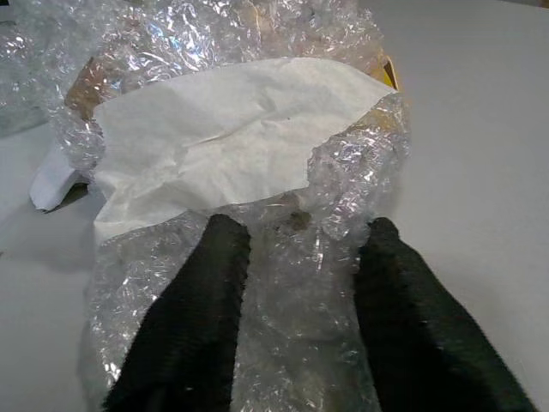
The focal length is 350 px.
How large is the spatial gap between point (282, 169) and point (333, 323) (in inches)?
1.70

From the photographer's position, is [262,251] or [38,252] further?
[38,252]

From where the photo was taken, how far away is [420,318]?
2.42 inches

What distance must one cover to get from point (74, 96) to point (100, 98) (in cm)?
1.1

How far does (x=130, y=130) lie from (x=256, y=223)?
54 millimetres

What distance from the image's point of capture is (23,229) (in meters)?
0.134

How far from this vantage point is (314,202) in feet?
0.309

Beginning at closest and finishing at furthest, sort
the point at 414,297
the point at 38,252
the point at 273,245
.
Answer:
1. the point at 414,297
2. the point at 273,245
3. the point at 38,252

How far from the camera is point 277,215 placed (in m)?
0.094

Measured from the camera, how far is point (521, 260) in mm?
122

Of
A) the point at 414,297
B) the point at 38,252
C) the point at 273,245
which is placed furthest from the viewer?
the point at 38,252

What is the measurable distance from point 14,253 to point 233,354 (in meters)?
0.105

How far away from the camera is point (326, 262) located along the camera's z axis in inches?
3.47

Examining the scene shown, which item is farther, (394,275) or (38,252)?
(38,252)

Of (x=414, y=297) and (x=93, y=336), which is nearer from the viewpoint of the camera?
(x=414, y=297)

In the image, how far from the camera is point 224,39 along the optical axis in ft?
0.399

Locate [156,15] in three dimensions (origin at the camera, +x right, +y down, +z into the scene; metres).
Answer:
(-0.041, -0.063, 0.118)

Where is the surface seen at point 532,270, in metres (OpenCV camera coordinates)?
(0.089, 0.024, 0.119)

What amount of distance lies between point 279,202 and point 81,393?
0.234ft

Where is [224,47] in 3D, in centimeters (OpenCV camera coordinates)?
(-1.8, -5.3, 12.1)

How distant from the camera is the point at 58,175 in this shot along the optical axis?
0.463 ft

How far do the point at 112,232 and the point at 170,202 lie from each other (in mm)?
20

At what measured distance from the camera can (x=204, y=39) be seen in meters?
0.121
